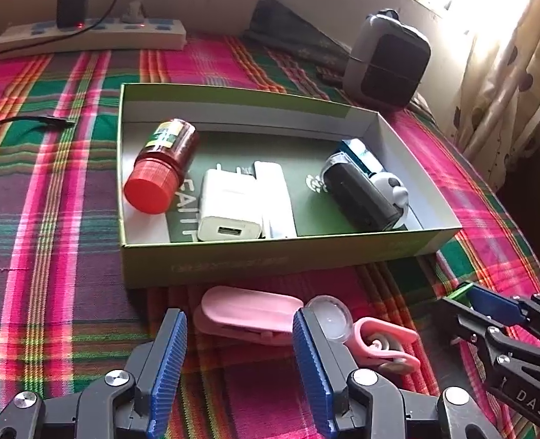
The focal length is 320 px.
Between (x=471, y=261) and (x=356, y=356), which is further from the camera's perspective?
(x=471, y=261)

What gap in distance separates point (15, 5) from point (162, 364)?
53.5cm

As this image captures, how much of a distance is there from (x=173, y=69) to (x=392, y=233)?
27.9cm

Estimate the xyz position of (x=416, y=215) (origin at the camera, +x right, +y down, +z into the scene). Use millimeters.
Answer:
(132, -4, 263)

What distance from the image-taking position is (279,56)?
0.45 m

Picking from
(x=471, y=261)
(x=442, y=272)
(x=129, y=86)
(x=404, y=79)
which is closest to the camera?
(x=129, y=86)

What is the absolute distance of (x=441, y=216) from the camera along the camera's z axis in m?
0.24

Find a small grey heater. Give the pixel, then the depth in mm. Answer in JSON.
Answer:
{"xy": [388, 62], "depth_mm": 366}

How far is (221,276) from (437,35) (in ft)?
2.38

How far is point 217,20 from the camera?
436mm

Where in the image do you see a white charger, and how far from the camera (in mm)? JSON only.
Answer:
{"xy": [228, 209], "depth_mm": 164}

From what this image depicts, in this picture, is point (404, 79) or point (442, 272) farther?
point (404, 79)

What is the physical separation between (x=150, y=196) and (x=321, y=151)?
16.7 centimetres

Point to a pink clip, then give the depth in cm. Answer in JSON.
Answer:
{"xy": [246, 315], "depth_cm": 12.7}

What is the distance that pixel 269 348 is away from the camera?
0.473ft

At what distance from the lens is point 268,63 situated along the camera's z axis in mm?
411

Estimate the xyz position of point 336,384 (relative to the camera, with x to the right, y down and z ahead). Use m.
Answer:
(0.019, 0.043, 0.075)

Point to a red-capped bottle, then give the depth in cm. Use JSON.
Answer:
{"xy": [161, 168], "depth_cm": 15.8}

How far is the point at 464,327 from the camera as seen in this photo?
15.2 cm

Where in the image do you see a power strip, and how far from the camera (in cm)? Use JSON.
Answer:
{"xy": [89, 34], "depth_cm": 28.9}

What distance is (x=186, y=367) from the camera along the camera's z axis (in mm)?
125

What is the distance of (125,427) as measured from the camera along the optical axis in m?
0.06

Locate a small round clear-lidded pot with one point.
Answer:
(331, 320)
